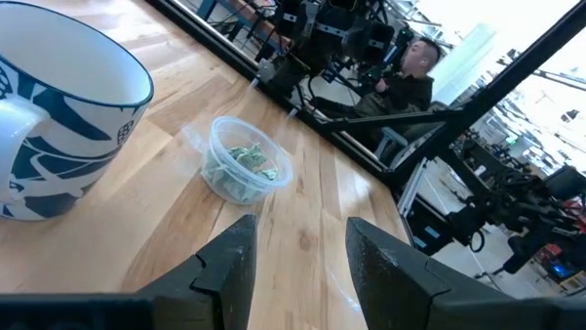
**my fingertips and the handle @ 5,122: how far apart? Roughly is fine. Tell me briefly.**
14cm away.

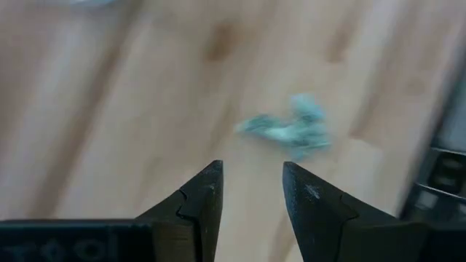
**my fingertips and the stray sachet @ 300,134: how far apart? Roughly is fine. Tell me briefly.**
12cm away.

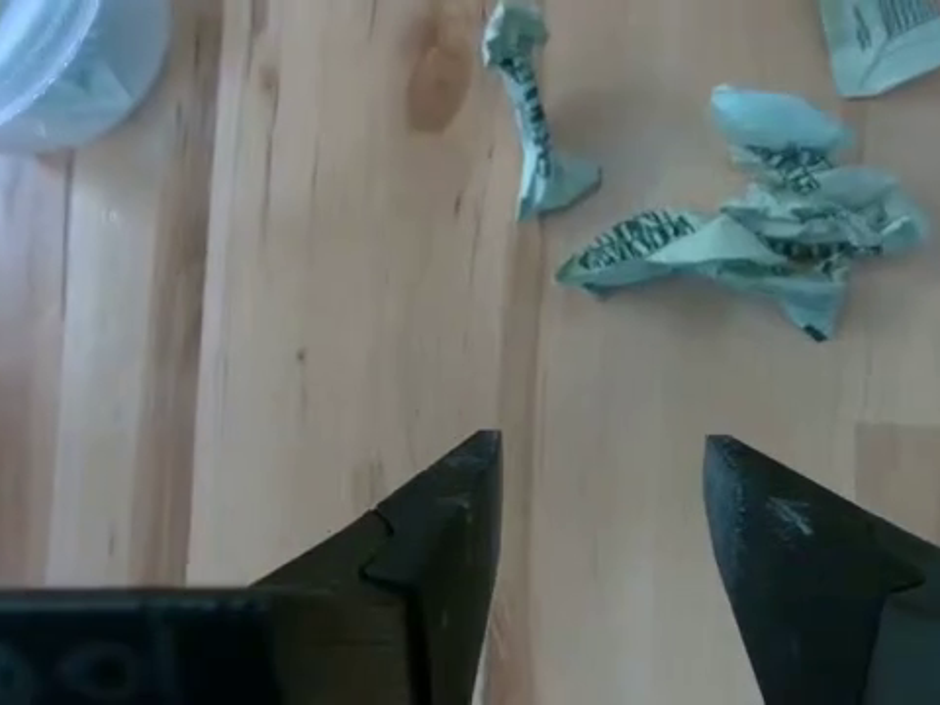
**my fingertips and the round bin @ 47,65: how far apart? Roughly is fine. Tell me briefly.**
15cm away.

